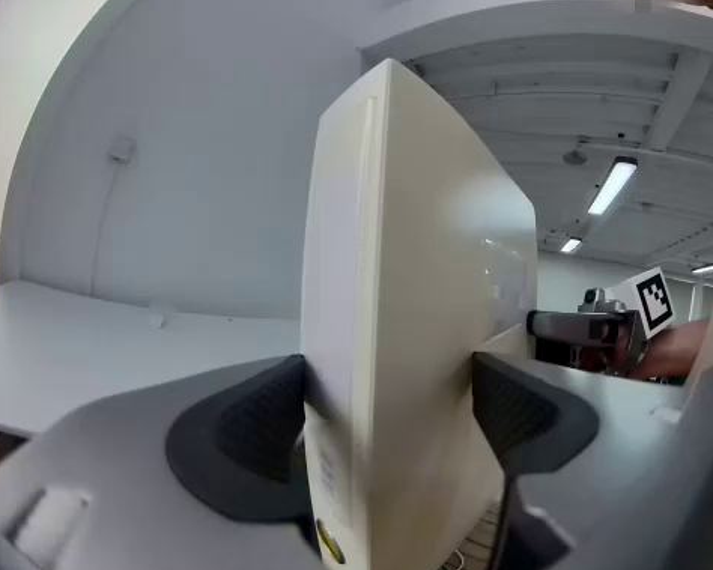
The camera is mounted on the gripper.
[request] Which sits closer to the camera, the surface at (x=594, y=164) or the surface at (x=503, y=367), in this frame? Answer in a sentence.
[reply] The nearer one is the surface at (x=503, y=367).
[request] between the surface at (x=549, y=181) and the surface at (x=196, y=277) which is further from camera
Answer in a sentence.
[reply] The surface at (x=549, y=181) is further away.
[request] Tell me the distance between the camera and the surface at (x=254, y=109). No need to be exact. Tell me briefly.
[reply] Approximately 0.78 m.
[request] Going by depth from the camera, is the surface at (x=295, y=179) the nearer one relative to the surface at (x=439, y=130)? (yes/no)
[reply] no
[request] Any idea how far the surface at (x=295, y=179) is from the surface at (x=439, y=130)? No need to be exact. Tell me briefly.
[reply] Looks like 1.11 m.
